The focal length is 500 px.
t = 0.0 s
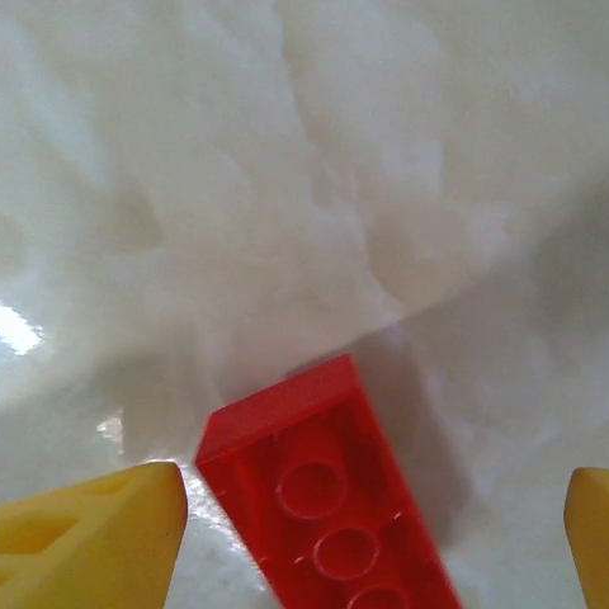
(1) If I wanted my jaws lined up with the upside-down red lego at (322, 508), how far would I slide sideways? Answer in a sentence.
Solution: For the fingers to line up with the upside-down red lego at (322, 508), the hand should shift 0.010 m left.
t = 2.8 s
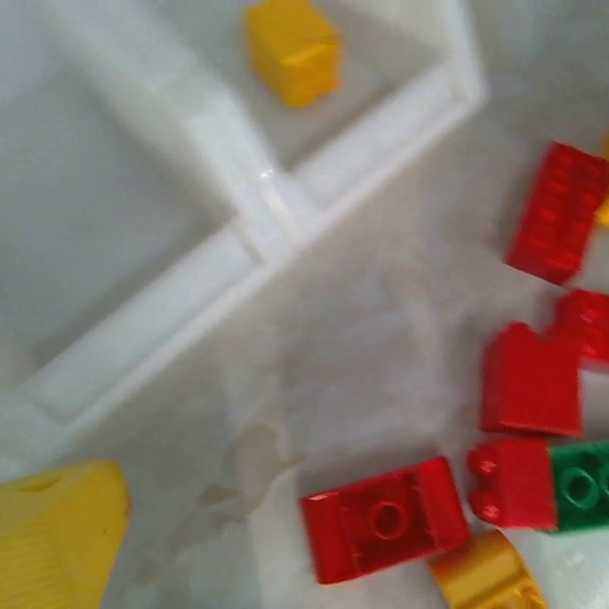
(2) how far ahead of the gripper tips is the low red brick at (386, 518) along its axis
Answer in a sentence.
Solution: Along where the gripper points, the separation between its tips and the low red brick at (386, 518) is 0.064 m.
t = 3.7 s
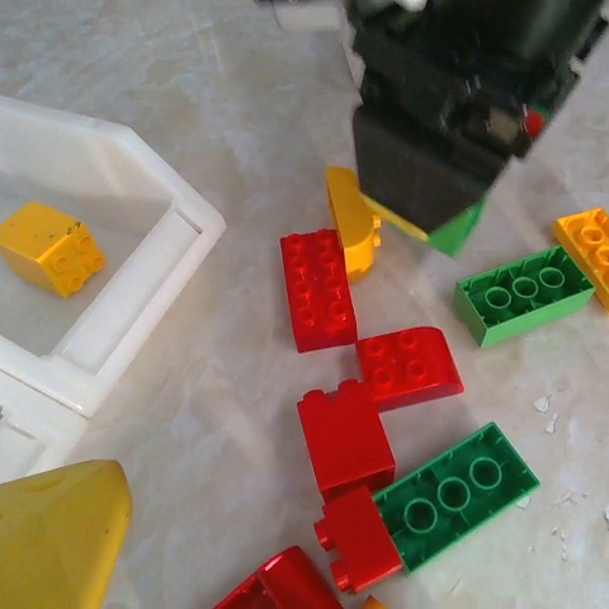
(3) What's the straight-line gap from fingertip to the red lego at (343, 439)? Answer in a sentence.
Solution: Right now, the red lego at (343, 439) is 0.111 m from the gripper tips.
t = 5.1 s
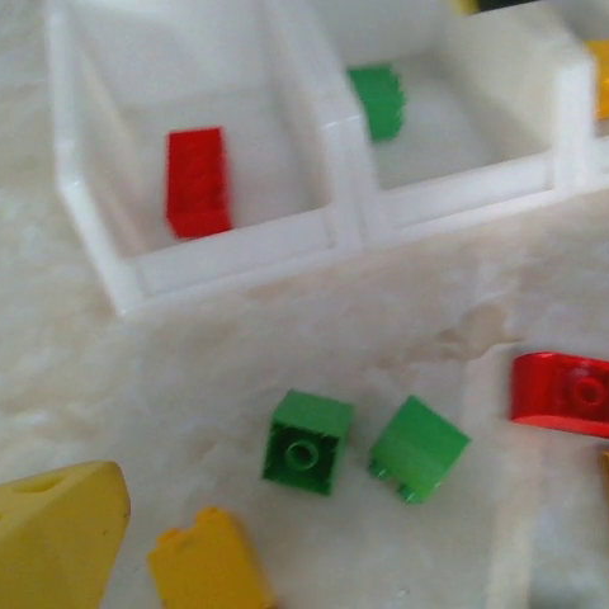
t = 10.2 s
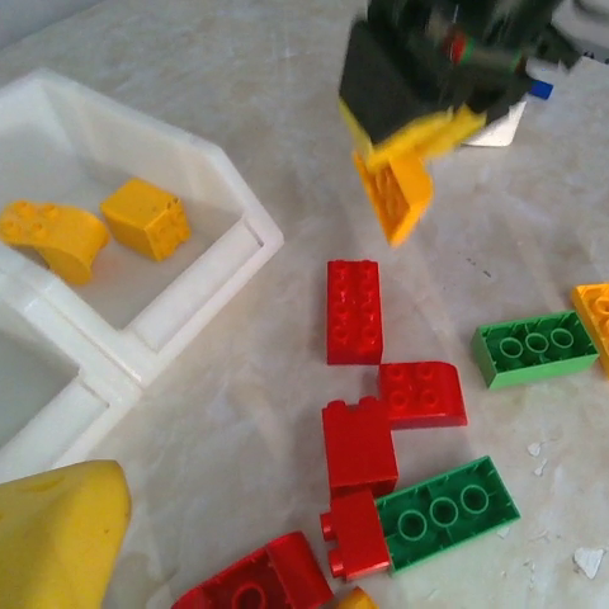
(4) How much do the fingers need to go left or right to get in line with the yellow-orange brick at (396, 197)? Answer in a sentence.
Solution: For the fingers to line up with the yellow-orange brick at (396, 197), the hand should shift 0.011 m right.
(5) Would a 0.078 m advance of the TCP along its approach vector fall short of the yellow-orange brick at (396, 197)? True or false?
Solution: true
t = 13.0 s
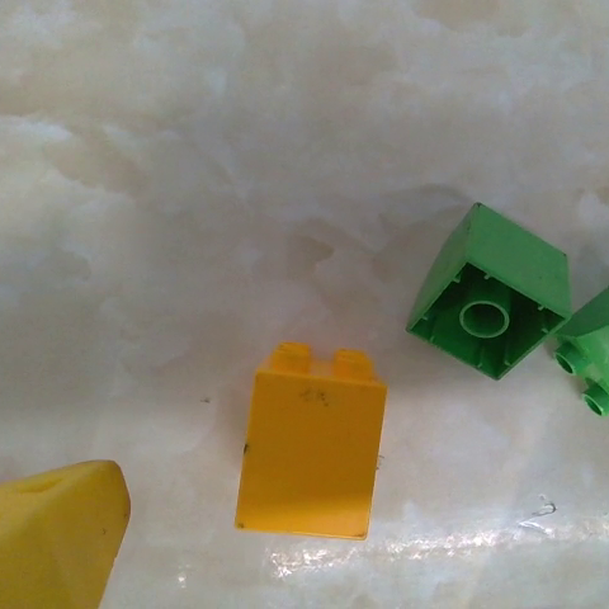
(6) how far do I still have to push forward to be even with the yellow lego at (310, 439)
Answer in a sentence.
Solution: To be level with the yellow lego at (310, 439), the gripper must still advance 0.022 m.
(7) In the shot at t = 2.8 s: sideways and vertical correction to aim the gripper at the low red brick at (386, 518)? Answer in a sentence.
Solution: The gripper is lined up with the low red brick at (386, 518) once it moves 0.004 m right and 0.080 m down.
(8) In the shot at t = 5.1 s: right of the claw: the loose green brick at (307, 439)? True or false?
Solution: false
